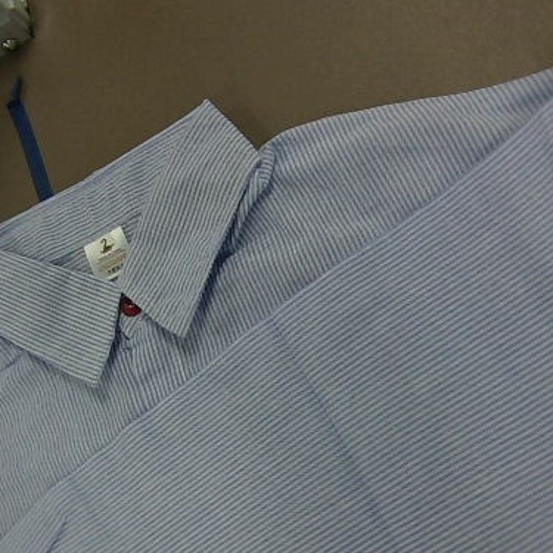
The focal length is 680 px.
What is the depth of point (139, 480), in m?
0.347
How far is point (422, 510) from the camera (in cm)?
29.1
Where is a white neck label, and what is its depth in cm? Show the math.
Pixel: (102, 248)
Endpoints: (91, 268), (128, 246)
Span in pixels = sqrt((128 - 91)**2 + (268 - 246)**2) = 43 px
Real span ~ 2.4 cm
Depth = focal length * real span / span in pixels = 680 * 2.4 / 43 = 38.0 cm
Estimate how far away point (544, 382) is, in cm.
28.2
